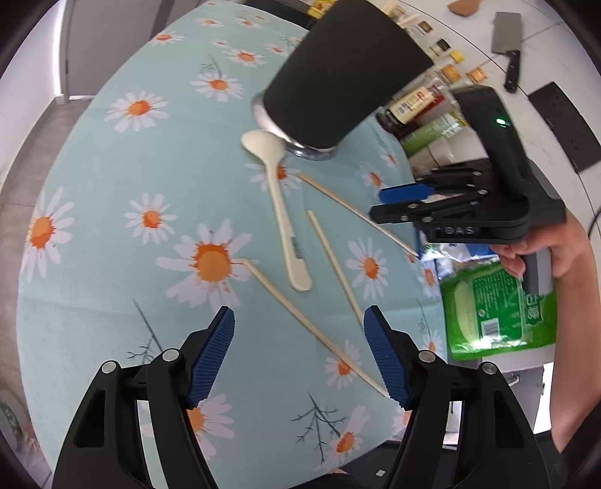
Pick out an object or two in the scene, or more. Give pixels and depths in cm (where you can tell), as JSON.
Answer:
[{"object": "cream spoon", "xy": [278, 210], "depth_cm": 18.4}, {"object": "green packet", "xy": [496, 312], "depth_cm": 23.5}, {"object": "cleaver", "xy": [507, 41]}, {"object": "daisy tablecloth", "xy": [112, 233], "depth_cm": 11.1}, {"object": "black strip", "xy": [563, 124]}, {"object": "tall black holder", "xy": [338, 75], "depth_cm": 14.8}]

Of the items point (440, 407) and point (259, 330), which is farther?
point (259, 330)

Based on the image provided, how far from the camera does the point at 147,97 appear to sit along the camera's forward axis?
14.5cm

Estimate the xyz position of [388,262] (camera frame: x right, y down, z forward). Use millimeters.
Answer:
(98, 13, 251)

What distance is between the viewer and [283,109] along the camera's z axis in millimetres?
193

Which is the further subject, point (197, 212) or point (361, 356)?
point (361, 356)

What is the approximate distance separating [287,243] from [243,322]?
0.069 metres

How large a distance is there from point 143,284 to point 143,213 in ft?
0.154

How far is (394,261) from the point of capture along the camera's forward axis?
0.258 meters

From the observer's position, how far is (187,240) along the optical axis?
14.0 centimetres

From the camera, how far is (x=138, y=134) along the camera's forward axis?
5.31 inches

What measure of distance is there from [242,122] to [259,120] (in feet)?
0.064

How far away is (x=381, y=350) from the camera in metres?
0.084

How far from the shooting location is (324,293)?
18.8 cm

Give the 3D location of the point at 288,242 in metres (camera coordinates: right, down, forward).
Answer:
(-0.010, -0.007, 0.180)

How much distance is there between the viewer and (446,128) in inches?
12.43

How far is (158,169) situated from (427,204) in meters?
0.206

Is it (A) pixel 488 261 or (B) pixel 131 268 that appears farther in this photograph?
(A) pixel 488 261
